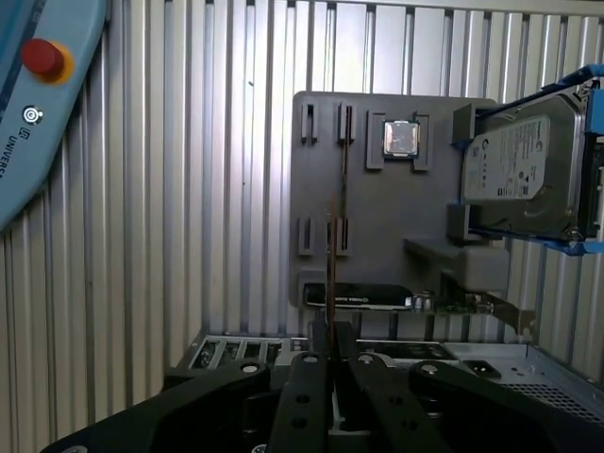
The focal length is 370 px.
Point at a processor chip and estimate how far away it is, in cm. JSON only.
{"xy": [401, 134], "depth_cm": 35.6}
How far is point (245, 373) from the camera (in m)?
0.104
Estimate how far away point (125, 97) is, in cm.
36.5
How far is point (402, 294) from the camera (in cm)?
31.9
